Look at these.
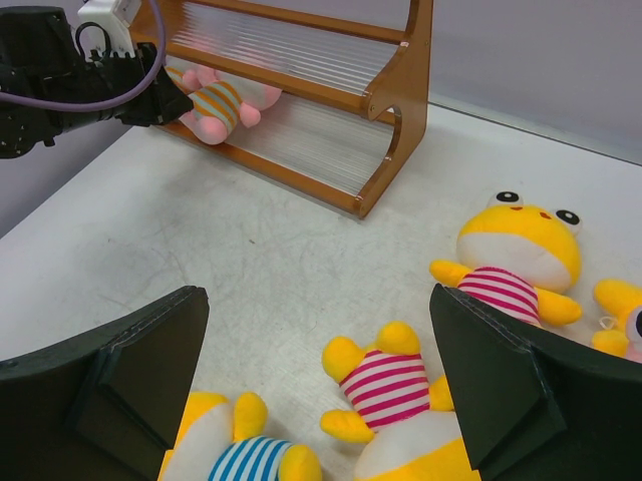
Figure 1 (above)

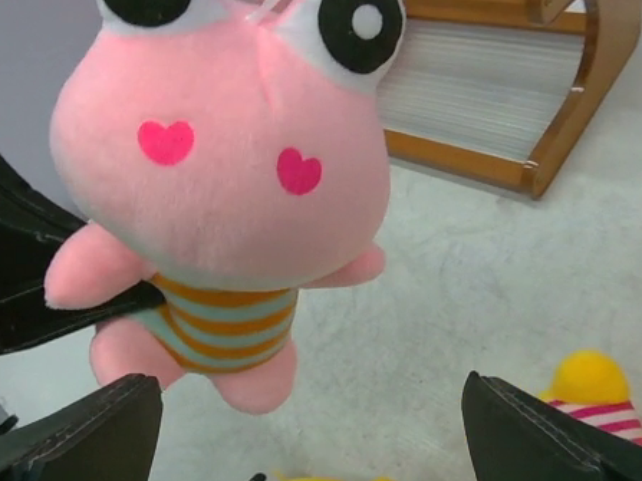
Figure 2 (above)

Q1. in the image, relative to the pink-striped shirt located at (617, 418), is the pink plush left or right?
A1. left

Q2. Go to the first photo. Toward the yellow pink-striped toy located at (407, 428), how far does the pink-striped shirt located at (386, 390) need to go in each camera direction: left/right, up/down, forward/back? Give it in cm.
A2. right by 1.2 cm, down by 2.1 cm, back by 2.7 cm

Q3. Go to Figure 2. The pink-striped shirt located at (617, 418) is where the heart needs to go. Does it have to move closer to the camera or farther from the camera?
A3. farther

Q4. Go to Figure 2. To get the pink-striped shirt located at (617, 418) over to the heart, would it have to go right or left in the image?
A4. left

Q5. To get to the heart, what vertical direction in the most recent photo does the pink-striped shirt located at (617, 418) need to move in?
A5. up

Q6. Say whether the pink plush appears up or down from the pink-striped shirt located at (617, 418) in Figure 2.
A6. up

